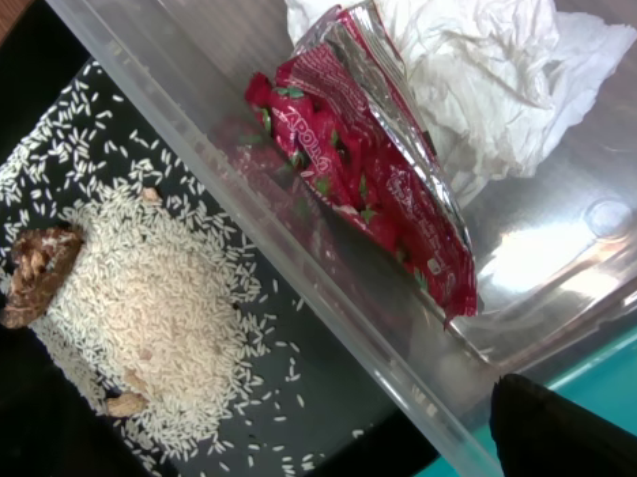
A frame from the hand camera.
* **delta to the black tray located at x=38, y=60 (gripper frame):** left: 5.0 inches / up: 2.1 inches / forward: 6.8 inches
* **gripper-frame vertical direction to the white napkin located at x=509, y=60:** up
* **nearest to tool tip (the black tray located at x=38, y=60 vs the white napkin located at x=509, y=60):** white napkin
